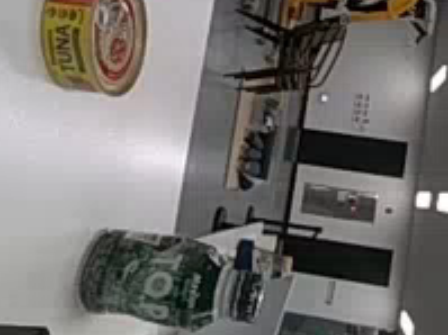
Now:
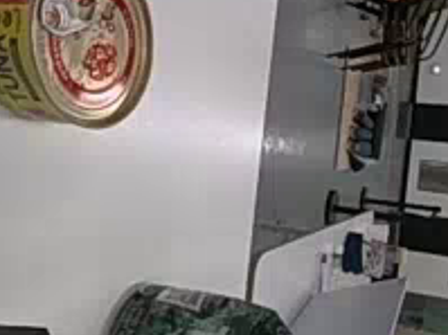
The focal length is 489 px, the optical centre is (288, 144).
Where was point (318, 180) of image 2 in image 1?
[208, 197]
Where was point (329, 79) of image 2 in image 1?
[225, 98]
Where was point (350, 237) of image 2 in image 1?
[242, 243]
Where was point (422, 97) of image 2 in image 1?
[309, 123]
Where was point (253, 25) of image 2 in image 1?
[192, 38]
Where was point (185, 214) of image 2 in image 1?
[136, 182]
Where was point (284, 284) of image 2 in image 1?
hidden
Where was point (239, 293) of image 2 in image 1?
hidden
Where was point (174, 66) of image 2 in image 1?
hidden
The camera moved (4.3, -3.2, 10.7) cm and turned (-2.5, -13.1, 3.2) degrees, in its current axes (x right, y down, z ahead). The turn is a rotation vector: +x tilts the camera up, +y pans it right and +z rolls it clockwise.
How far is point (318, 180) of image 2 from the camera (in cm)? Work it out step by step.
Same point in image 1: (208, 197)
Lens distortion: small
With the camera's turn undone = (208, 197) rotated by (2.5, 13.1, -3.2) degrees = (323, 176)
Shift in x = 323 − 318 = 5 px, too small to triangulate
Depth ≈ 416.0 cm
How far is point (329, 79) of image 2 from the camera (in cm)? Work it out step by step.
Same point in image 1: (225, 98)
Lens distortion: small
With the camera's turn undone = (225, 98) rotated by (2.5, 13.1, -3.2) degrees = (334, 77)
Shift in x = 334 − 329 = 5 px, too small to triangulate
Depth ≈ 416.9 cm
